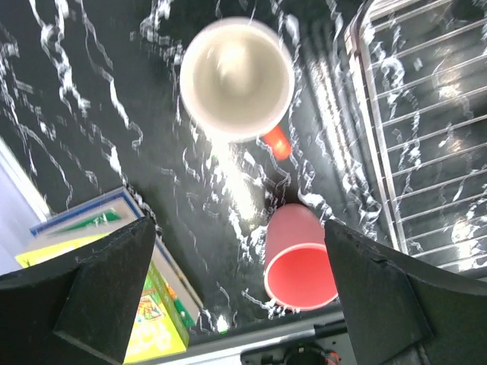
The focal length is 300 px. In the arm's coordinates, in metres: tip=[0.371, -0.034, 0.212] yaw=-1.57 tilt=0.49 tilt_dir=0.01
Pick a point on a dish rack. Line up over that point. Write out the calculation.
Dish rack: at (416, 52)
Spot straight below the gripper: (243, 137)
Error right in the image ≈ 0.173 m
Error up in the image ≈ 0.091 m
Image right, in the arm's axes = (cos(yaw), sin(yaw)) = (cos(-1.57), sin(-1.57)) = (0.001, -1.000)
Image up, in the arm's axes = (-sin(yaw), cos(yaw)) = (1.000, 0.001)
Move = error right × image right + error up × image up = 0.173 × (0.001, -1.000) + 0.091 × (1.000, 0.001) = (0.091, -0.173) m
Goal = tip + move = (0.371, -0.034) + (0.091, -0.173) = (0.462, -0.207) m
Distance to move = √(0.091² + (-0.173)²) = 0.195 m
Lined up before moving (within 0.02 m)? 0.195 ≥ 0.02, so no
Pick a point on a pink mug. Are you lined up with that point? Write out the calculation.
Pink mug: at (298, 275)
Spot straight below the gripper: (243, 137)
Error right in the image ≈ 0.064 m
Error up in the image ≈ -0.140 m
Image right, in the arm's axes = (cos(yaw), sin(yaw)) = (cos(-1.57), sin(-1.57)) = (0.001, -1.000)
Image up, in the arm's axes = (-sin(yaw), cos(yaw)) = (1.000, 0.001)
Move = error right × image right + error up × image up = 0.064 × (0.001, -1.000) + (-0.140) × (1.000, 0.001) = (-0.140, -0.064) m
Goal = tip + move = (0.371, -0.034) + (-0.140, -0.064) = (0.231, -0.098) m
Distance to move = √((-0.140)² + (-0.064)²) = 0.154 m
Lined up (within 0.02 m)? 0.154 ≥ 0.02, so no
